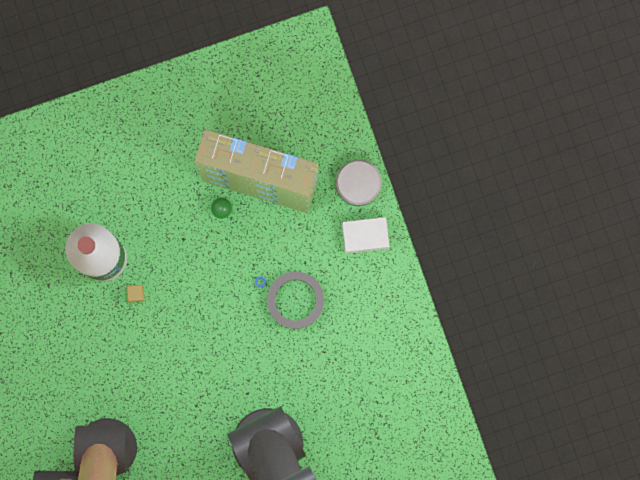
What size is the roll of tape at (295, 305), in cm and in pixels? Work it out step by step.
True span ≈ 10.6 cm
Endpoints: (295, 271), (295, 328)
Span in pixels = 328 − 271 = 57 px
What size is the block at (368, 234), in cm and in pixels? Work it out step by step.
True span ≈ 7.9 cm
Endpoints: (344, 237), (387, 233)
Span in pixels = √((387 − 344)² + (237 − 233)²) = 43 px
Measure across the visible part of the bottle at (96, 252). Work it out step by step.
True span ≈ 8.5 cm
Endpoints: (80, 271), (112, 234)
Span in pixels = √((112 − 80)² + (271 − 234)²) = 49 px
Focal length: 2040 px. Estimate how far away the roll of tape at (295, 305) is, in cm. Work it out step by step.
Distance = focal length × true span / span in pixels = 2040 × 10.6 / 57 = 379.4 cm
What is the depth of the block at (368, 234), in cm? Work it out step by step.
Distance = focal length × true span / span in pixels = 2040 × 7.9 / 43 = 374.8 cm
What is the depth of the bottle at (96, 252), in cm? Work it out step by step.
Distance = focal length × true span / span in pixels = 2040 × 8.5 / 49 = 353.9 cm
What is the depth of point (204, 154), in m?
3.504
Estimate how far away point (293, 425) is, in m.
3.752
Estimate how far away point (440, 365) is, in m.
3.799
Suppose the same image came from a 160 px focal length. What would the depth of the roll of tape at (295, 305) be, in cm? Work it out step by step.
Distance = focal length × true span / span in pixels = 160 × 10.6 / 57 = 29.8 cm
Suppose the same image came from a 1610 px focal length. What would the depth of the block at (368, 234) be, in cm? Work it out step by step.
Distance = focal length × true span / span in pixels = 1610 × 7.9 / 43 = 295.8 cm
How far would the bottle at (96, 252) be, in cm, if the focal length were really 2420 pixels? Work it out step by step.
Distance = focal length × true span / span in pixels = 2420 × 8.5 / 49 = 419.8 cm
